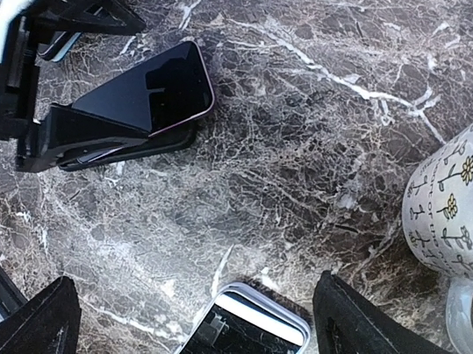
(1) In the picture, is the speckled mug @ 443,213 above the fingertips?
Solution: Yes.
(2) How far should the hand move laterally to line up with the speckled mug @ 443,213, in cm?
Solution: 11.0 cm right, approximately.
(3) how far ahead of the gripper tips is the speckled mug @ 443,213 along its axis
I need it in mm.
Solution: The speckled mug @ 443,213 is 16 mm ahead.
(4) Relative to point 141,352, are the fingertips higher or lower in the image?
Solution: In the image, the fingertips appear higher than point 141,352.
